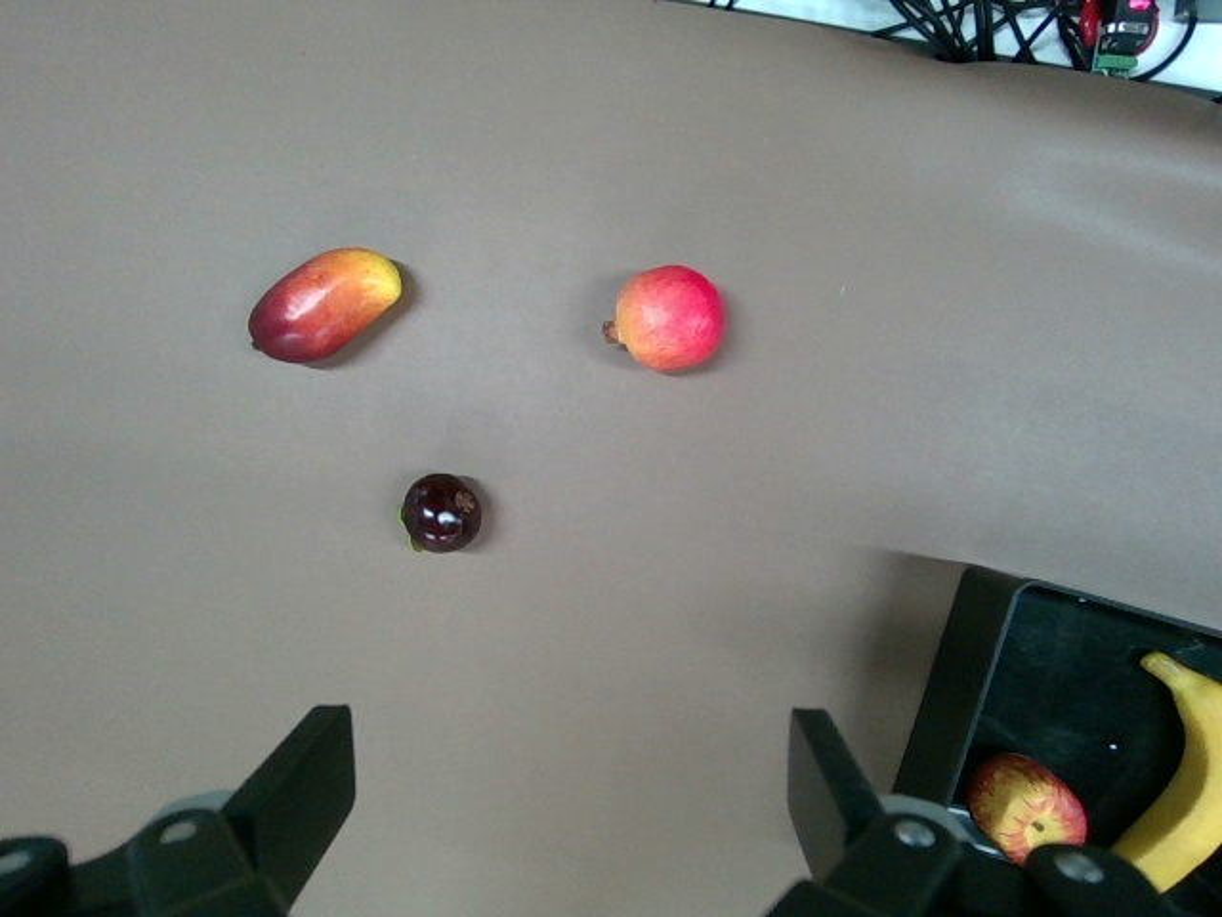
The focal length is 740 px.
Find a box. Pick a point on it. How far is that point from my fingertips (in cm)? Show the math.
Where the fingertips would meet: pixel (570, 746), depth ≈ 16.4 cm
Box: pixel (1037, 677), depth ≈ 57.4 cm
Forward = object depth − fingertip depth = 57.4 − 16.4 = 41.0 cm
Right of the fingertips ≈ 33.9 cm
Down from the fingertips ≈ 10.2 cm
Distance = √(forward² + right² + down²) = √(41.0² + 33.9² + 10.2²) = 54.2 cm
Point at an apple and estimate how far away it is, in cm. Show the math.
Location: (1020, 803)
Edges: (993, 839), (1058, 778)
Size in the image = √((1058 − 993)² + (839 − 778)²) = 89 px
Physical size ≈ 6.5 cm
Distance = focal length × physical size / size in the image = 740 × 6.5 / 89 = 54.0 cm
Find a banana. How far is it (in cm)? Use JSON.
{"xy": [1173, 839], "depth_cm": 53.7}
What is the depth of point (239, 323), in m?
0.601
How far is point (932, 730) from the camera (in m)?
0.543
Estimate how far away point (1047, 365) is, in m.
0.561
